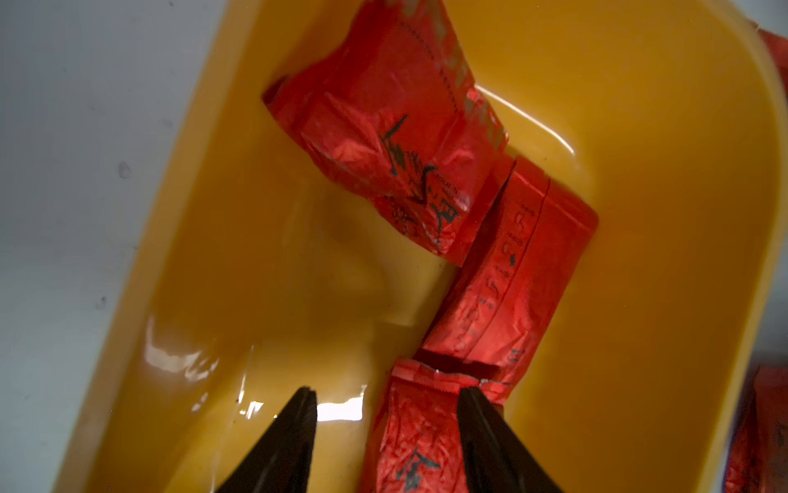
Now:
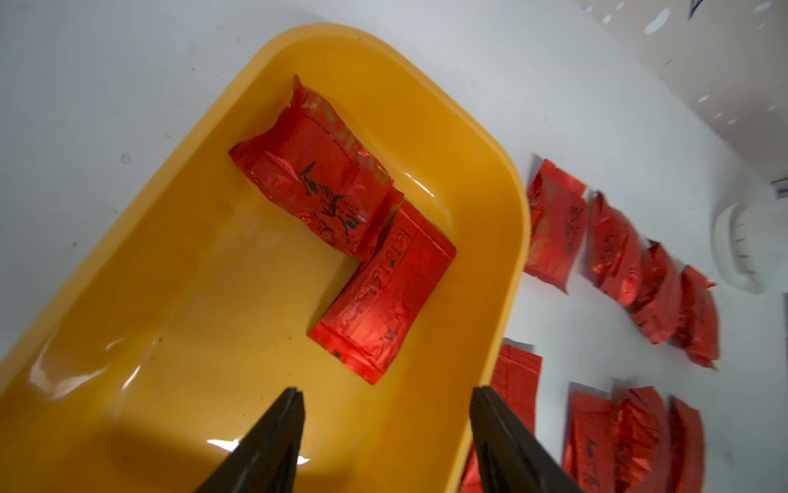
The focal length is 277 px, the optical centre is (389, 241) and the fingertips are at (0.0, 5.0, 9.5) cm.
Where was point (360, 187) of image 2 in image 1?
[463, 153]
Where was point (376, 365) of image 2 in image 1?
[499, 393]
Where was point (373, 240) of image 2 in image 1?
[471, 232]
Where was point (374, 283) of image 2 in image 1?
[489, 293]
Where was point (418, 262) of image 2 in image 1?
[547, 249]
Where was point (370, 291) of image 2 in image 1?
[485, 306]
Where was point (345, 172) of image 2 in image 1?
[444, 128]
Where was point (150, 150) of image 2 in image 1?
[153, 148]
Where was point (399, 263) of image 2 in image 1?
[522, 256]
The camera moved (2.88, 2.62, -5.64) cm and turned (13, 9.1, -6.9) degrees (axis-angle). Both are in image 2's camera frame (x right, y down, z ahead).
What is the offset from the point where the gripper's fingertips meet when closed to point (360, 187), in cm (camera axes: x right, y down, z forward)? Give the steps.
Match in image 1: (463, 153)
Lens distortion: small
Corrected for the turn = (463, 153) rotated by (-13, -9.1, 6.9) degrees = (421, 226)
Disparity in x = 421 − 360 = 61 px
Pixels from centre = 421 − 389 = 32 px
Depth = (focal length × move right − pixels from centre × move ahead) / disparity = (277 × 2.88 − 32 × (-5.64)) / 61 = (797.76 − (-180.48)) / 61 = 978.24 / 61 = 16.0 cm
Right of the camera ≈ -1.7 cm
Down from the camera ≈ -2.9 cm
From the fingertips = (right, down, depth) − fingertips = (-1.7, -2.9, 16.0) − (0.0, 5.0, 9.5) = (-1.7, -7.9, 6.5) cm
If I closed now, would that point be between the fingertips? no
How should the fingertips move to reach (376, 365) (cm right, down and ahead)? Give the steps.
Match in image 1: (499, 393)
Lens distortion: small
Corrected for the turn = (499, 393) rotated by (-13, -9.1, 6.9) degrees = (440, 489)
Disparity in y = 489 − 365 = 124 px
Pixels from centre = 489 − 241 = 248 px
Depth = (focal length × move down − pixels from centre × move ahead) / disparity = (277 × 2.62 − 248 × (-5.64)) / 124 = (725.74 − (-1398.72)) / 124 = 2124.46 / 124 = 17.1 cm
Right of the camera ≈ -0.8 cm
Down from the camera ≈ 7.2 cm
From the fingertips = (right, down, depth) − fingertips = (-0.8, 7.2, 17.1) − (0.0, 5.0, 9.5) = (-0.8, 2.2, 7.6) cm
If I closed now, would that point be between the fingertips? no
